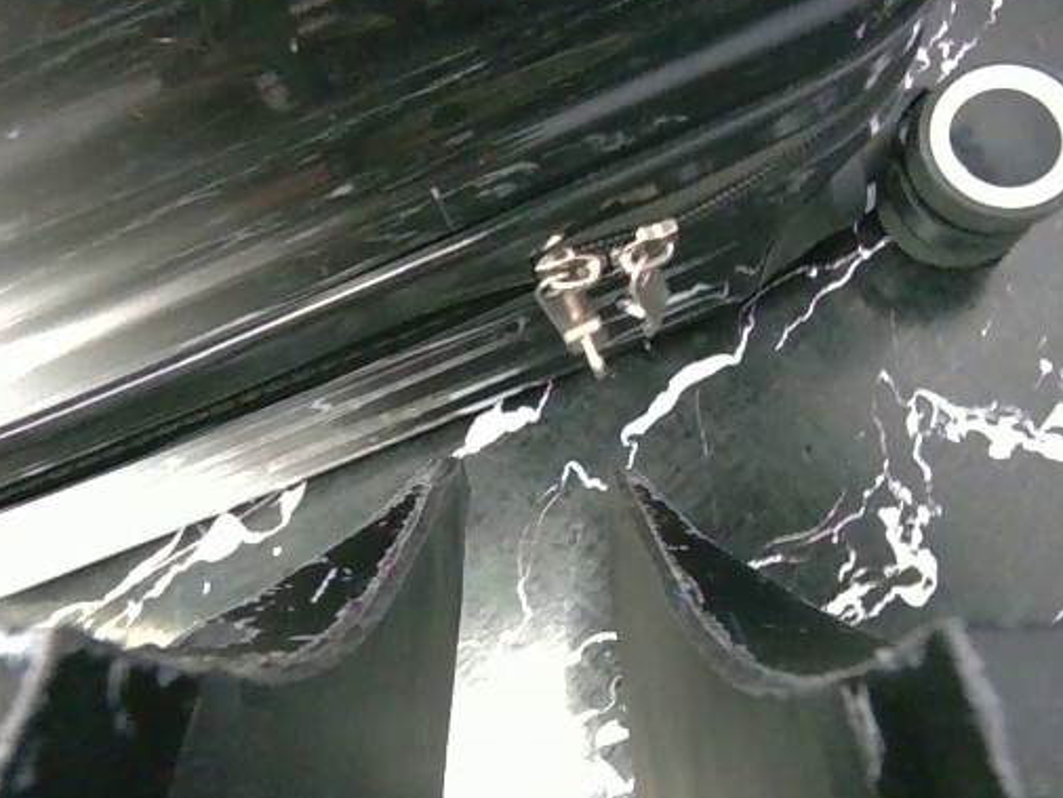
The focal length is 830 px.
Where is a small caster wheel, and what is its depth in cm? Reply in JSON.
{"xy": [996, 142], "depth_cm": 25.1}
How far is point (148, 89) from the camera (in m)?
0.112
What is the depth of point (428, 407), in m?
0.269
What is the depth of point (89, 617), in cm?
30.2
